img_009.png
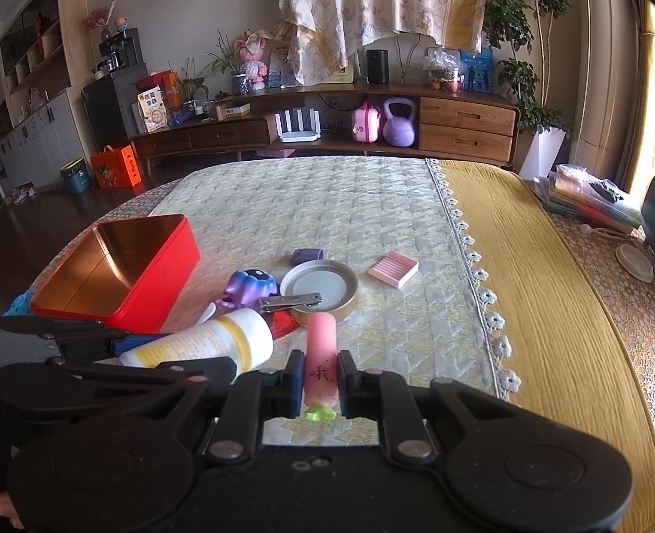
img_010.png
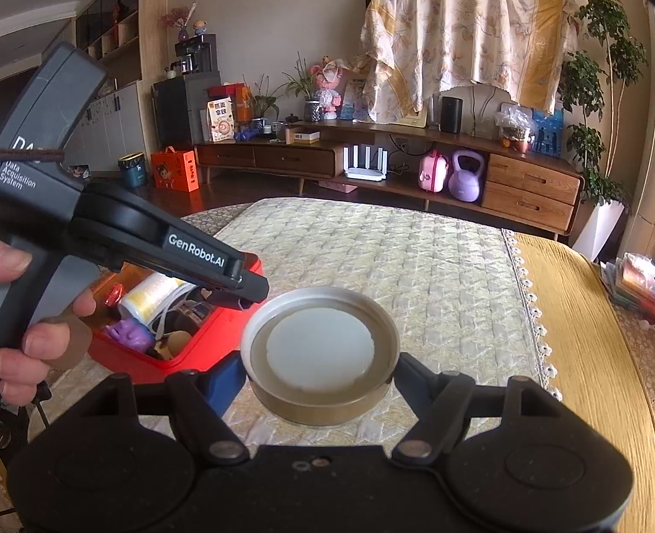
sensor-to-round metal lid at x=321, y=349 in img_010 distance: 5.2 in
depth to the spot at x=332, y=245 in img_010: 20.2 in
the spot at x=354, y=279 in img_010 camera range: 17.1 in
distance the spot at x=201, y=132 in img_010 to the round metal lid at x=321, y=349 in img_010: 97.4 in
